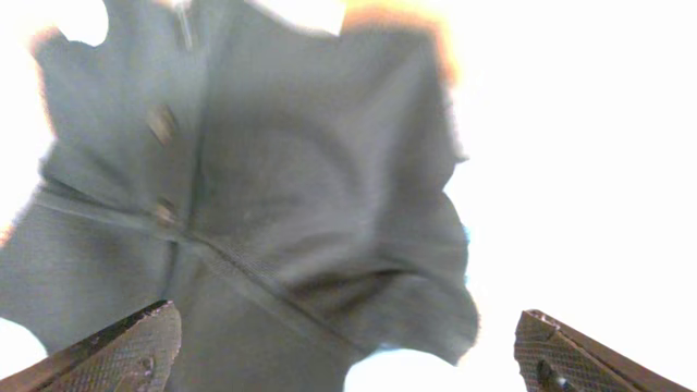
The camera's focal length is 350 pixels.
From the lens, the spot at (557,339) is about 7.7 cm away.
Of the spot at (164,322) and the spot at (368,114), the one sitting further away is the spot at (368,114).
The distance separating the spot at (51,114) and the spot at (557,339) is roughly 21.6 cm.
Along the camera's viewing axis, the spot at (326,124) is 16.6 cm out.
